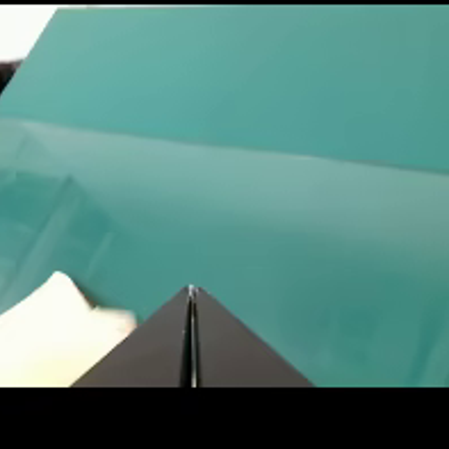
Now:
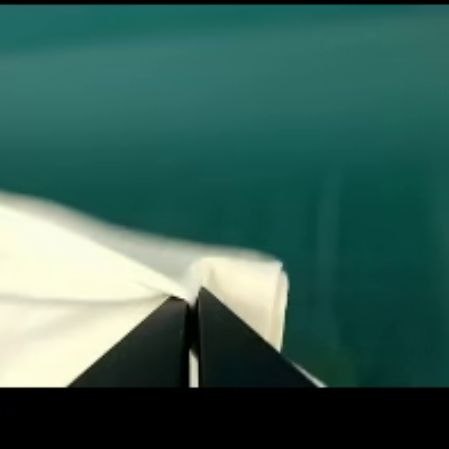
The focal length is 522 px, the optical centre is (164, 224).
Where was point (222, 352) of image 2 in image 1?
on the gripper
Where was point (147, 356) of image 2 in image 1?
on the gripper
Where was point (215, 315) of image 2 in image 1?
on the gripper
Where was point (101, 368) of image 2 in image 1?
on the gripper
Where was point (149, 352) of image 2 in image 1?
on the gripper
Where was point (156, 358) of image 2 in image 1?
on the gripper
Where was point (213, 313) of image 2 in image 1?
on the gripper
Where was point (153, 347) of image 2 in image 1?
on the gripper
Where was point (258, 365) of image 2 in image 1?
on the gripper
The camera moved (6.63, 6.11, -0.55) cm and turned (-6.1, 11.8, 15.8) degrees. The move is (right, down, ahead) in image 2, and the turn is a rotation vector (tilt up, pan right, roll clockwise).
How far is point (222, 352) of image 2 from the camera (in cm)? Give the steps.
Same point in image 1: it moves with the camera, so can't triangulate
Depth by eye ≈ 12.4 cm
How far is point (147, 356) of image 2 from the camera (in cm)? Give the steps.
Same point in image 1: it moves with the camera, so can't triangulate
Depth by eye ≈ 11.7 cm
